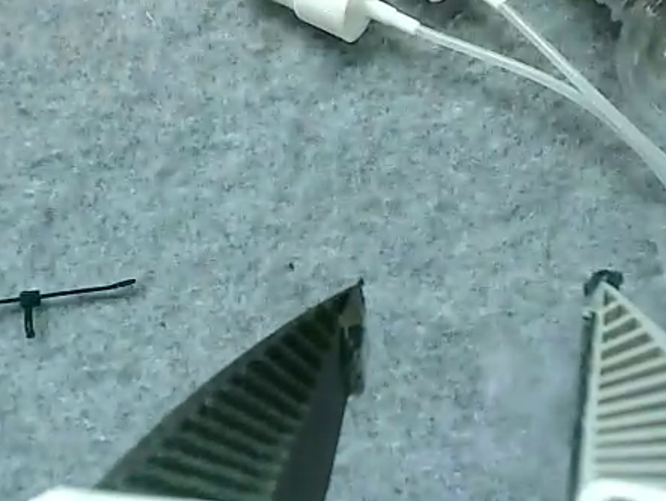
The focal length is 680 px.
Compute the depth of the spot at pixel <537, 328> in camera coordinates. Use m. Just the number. 0.183
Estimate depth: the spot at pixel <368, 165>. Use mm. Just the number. 195
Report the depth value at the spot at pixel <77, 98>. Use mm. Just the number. 218
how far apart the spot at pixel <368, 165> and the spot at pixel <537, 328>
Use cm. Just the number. 6.5
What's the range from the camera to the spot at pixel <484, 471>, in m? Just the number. 0.185
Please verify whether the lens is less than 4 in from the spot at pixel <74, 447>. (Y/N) N.
